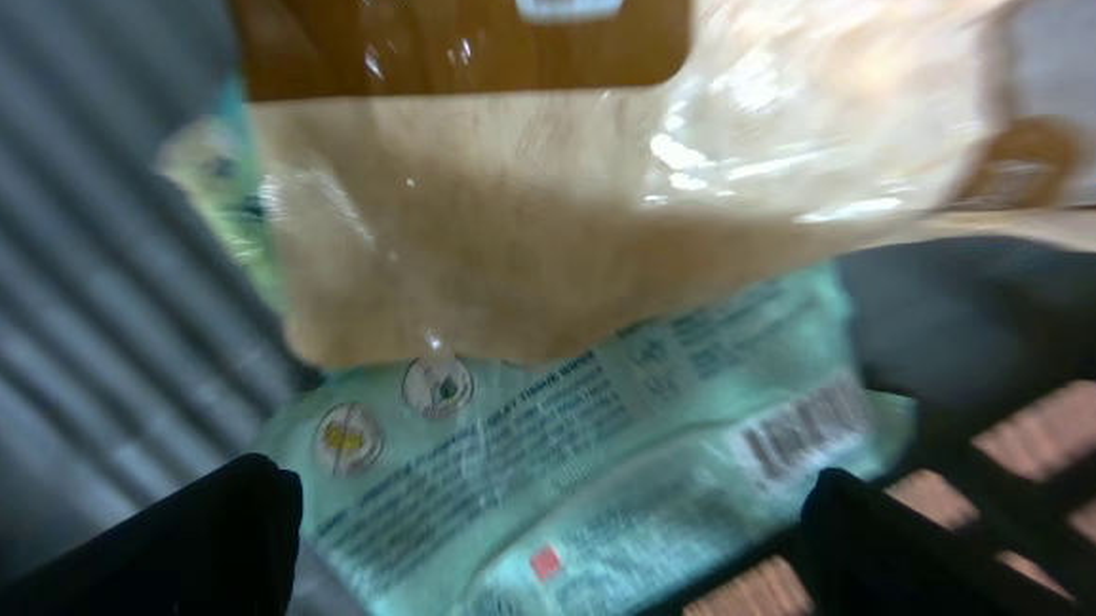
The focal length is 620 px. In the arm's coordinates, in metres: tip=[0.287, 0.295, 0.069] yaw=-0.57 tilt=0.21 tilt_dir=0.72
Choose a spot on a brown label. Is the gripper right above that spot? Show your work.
Brown label: at (1034, 156)
Spot straight below the gripper: (537, 433)
Error right in the picture ~ 0.071 m
Error up in the picture ~ 0.051 m
Picture right, in the arm's axes = (cos(yaw), sin(yaw)) = (cos(-0.57), sin(-0.57)) = (0.842, -0.540)
Picture up, in the arm's axes = (-sin(yaw), cos(yaw)) = (0.540, 0.842)
Move = error right * picture right + error up * picture up = 0.071 * (0.842, -0.540) + 0.051 * (0.540, 0.842) = (0.087, 0.005) m
New position = tip + move = (0.287, 0.295) + (0.087, 0.005) = (0.374, 0.300) m
Distance to move = sqrt(0.087**2 + 0.005**2) = 0.087 m
Lined up (within 0.02 m)? 0.087 >= 0.02, so no
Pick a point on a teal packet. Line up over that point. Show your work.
Teal packet: at (543, 489)
Spot straight below the gripper: (537, 433)
Error right in the picture ~ 0.001 m
Error up in the picture ~ -0.012 m
Picture right, in the arm's axes = (cos(yaw), sin(yaw)) = (cos(-0.57), sin(-0.57)) = (0.842, -0.540)
Picture up, in the arm's axes = (-sin(yaw), cos(yaw)) = (0.540, 0.842)
Move = error right * picture right + error up * picture up = 0.001 * (0.842, -0.540) + (-0.012) * (0.540, 0.842) = (-0.006, -0.011) m
New position = tip + move = (0.287, 0.295) + (-0.006, -0.011) = (0.281, 0.284) m
Distance to move = sqrt((-0.006)**2 + (-0.011)**2) = 0.013 m
Already lined up (within 0.02 m)? 0.013 < 0.02, so yes
